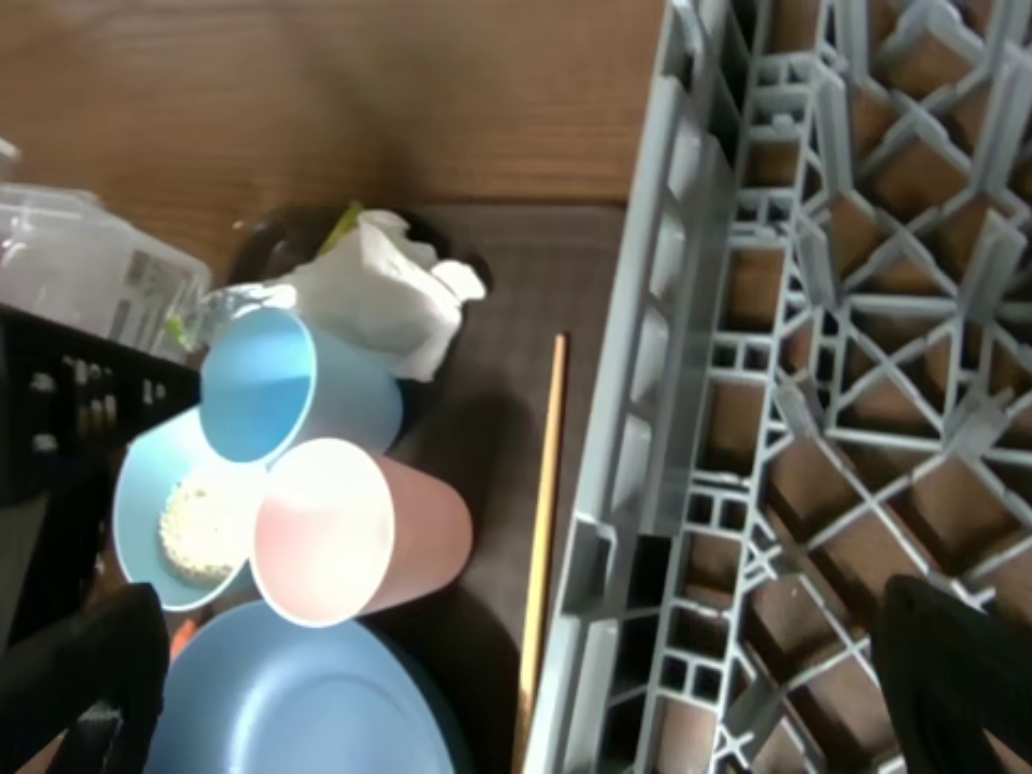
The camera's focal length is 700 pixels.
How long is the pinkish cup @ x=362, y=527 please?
9.5 cm.
